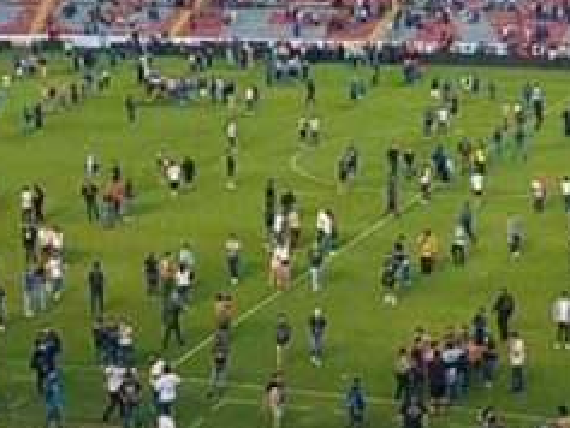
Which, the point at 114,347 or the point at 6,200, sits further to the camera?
the point at 6,200

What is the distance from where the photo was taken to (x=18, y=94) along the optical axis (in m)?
58.5

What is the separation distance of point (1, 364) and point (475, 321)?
8.52 meters

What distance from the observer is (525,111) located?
160 ft

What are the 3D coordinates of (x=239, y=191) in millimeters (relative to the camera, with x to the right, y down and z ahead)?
(-1175, -592, 40368)

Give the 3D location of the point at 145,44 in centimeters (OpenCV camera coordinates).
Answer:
(-629, -767, 7063)

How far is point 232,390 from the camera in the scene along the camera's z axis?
26355 mm

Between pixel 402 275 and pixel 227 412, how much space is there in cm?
715

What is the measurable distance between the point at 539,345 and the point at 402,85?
104 ft

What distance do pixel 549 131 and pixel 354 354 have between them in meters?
21.8

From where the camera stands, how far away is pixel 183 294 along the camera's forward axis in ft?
98.9

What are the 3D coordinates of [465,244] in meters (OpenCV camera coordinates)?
(3.94, 0.66, 33.86)

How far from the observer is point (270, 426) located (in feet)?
81.0

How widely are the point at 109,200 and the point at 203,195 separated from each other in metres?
3.34

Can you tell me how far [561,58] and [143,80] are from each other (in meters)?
17.4

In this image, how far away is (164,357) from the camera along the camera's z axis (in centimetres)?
2796

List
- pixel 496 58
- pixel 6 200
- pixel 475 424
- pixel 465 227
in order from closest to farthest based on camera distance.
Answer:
1. pixel 475 424
2. pixel 465 227
3. pixel 6 200
4. pixel 496 58

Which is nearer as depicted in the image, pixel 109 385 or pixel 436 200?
pixel 109 385

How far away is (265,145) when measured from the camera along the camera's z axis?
153 ft

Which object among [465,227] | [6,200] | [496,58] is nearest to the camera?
[465,227]

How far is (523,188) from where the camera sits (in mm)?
39885

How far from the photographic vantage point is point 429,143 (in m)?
46.1
